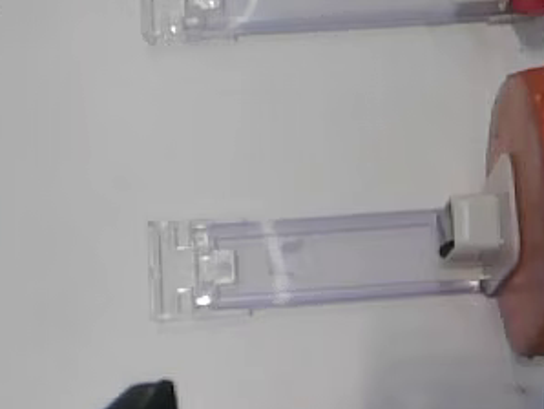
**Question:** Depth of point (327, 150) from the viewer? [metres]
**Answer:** 0.353 m.

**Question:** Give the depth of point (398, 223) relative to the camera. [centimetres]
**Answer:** 34.2 cm.

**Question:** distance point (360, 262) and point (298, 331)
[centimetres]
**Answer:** 3.5 cm.

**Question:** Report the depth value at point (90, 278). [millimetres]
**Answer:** 344 mm.

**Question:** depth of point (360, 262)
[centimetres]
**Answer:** 33.9 cm.

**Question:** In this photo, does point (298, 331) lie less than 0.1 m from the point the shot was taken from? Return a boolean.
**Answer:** False

